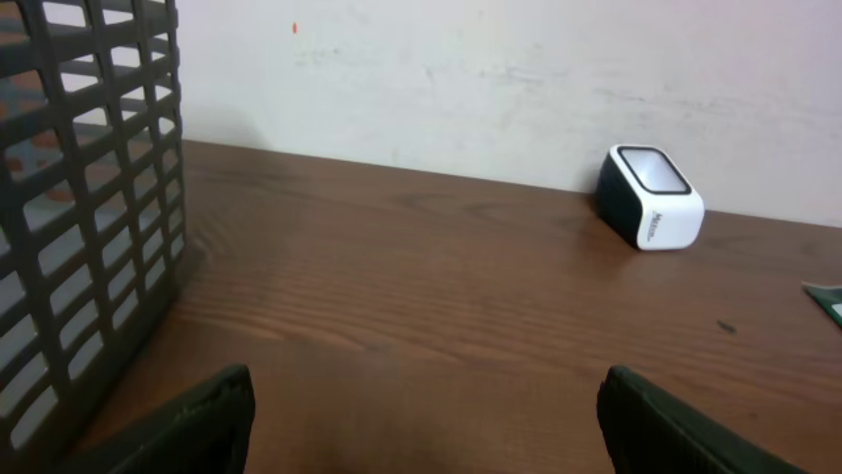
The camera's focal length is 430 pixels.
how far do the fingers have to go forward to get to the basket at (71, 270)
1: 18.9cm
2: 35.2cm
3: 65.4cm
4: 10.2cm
4: 10.2cm

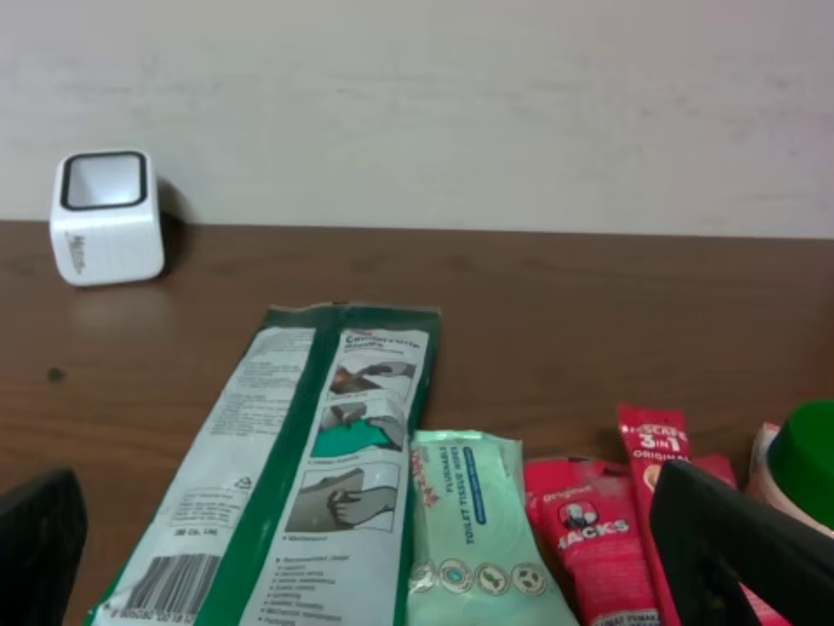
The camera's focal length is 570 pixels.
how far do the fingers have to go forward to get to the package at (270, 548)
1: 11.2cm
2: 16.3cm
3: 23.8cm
1: 11.2cm

